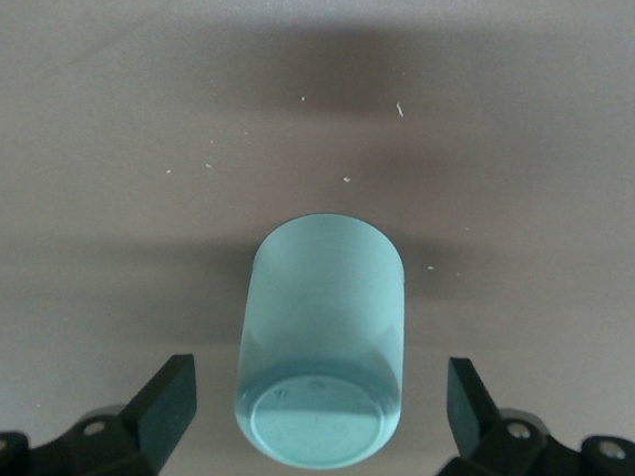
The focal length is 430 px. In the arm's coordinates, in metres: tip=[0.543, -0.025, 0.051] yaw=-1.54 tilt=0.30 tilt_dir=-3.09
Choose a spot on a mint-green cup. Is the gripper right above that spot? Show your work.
Mint-green cup: at (320, 348)
Spot straight below the gripper: (325, 367)
Error right in the picture ≈ 0.001 m
Error up in the picture ≈ 0.028 m
Picture right, in the arm's axes = (cos(yaw), sin(yaw)) = (cos(-1.54), sin(-1.54)) = (0.031, -1.000)
Picture up, in the arm's axes = (-sin(yaw), cos(yaw)) = (1.000, 0.031)
Move = error right * picture right + error up * picture up = 0.001 * (0.031, -1.000) + 0.028 * (1.000, 0.031) = (0.028, 0.000) m
New position = tip + move = (0.543, -0.025) + (0.028, 0.000) = (0.571, -0.025) m
Length of the move = sqrt(0.028^2 + 0.000^2) = 0.028 m
Lined up (within 0.02 m)? 0.028 >= 0.02, so no
